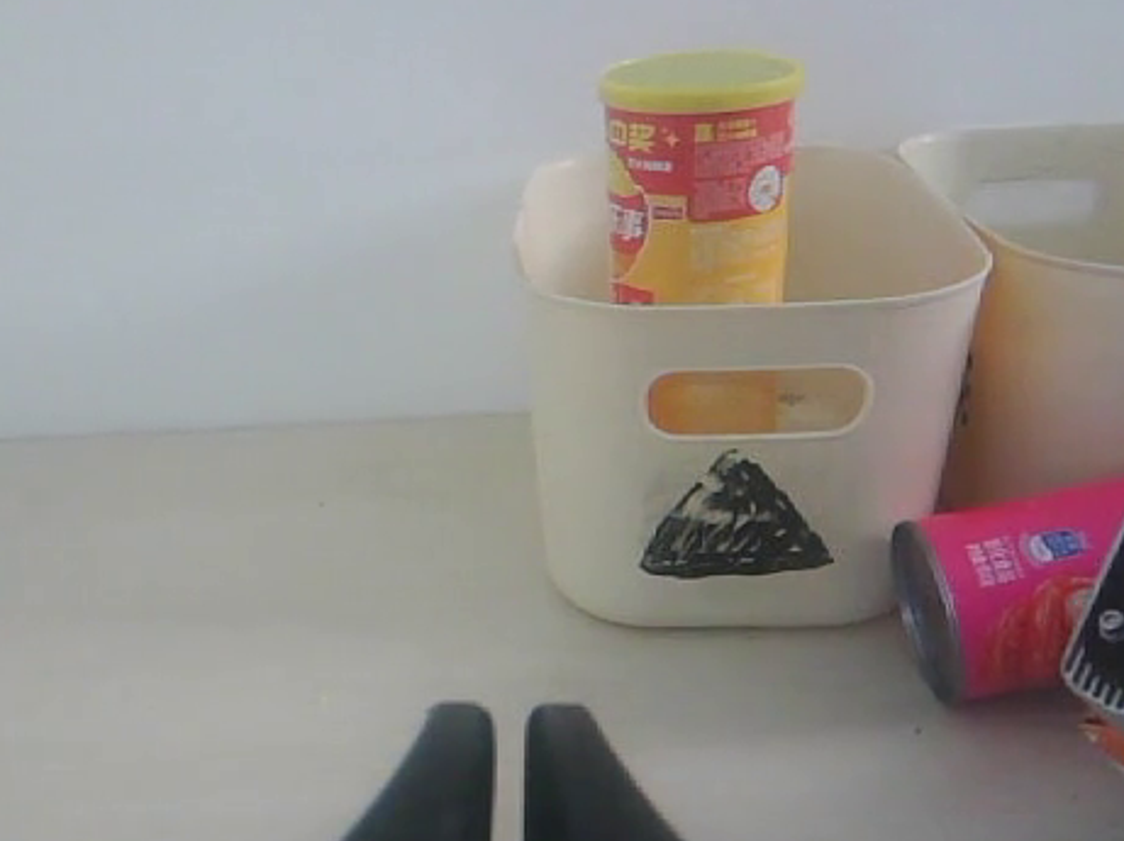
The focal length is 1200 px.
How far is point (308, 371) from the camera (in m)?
0.68
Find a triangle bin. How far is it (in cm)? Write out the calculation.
Pixel: (752, 344)
Endpoints: (532, 399), (958, 380)
Size in the image = √((958 - 532)² + (399 - 380)²) = 426 px
Physical size ≈ 15.7 cm
Distance from the camera = focal length · physical size / size in the image = 1200 · 15.7 / 426 = 44.2 cm
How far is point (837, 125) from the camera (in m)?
0.63
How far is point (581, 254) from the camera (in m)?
0.62
